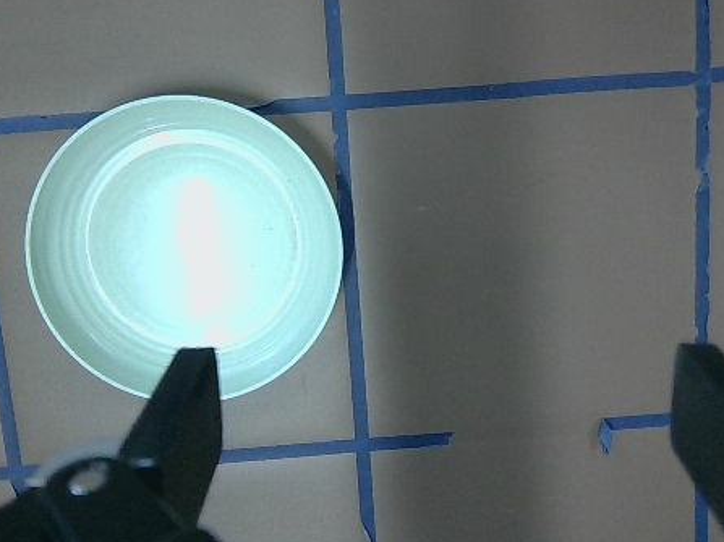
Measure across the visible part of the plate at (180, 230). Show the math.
Physical size ≈ 19.7 cm
Edges: (26, 246), (340, 246)
Size in pixels = 340 − 26 = 314 px
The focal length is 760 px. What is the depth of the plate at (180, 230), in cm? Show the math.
Distance = focal length × physical size ÷ size in pixels = 760 × 19.7 ÷ 314 = 47.7 cm
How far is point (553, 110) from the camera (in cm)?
49.4
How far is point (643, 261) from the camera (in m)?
0.513
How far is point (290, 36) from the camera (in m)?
0.481
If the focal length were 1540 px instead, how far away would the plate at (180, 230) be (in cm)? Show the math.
Distance = focal length × physical size ÷ size in pixels = 1540 × 19.7 ÷ 314 = 96.6 cm
